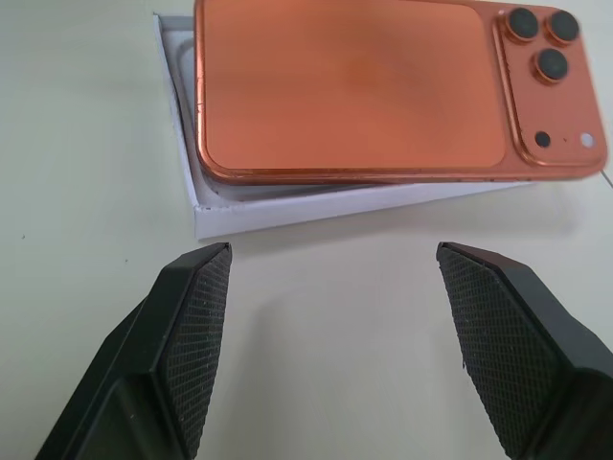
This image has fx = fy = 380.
> Range to pixel 507,354, in metres?
around 0.069 m
> Give a pixel on the white box, and its distance along the optical axis in metres.
287,206, 0.130 m
> Given pixel 310,363 and pixel 217,285, return the one farther from the camera.
pixel 310,363
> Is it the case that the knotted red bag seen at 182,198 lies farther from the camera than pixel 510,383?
not in view
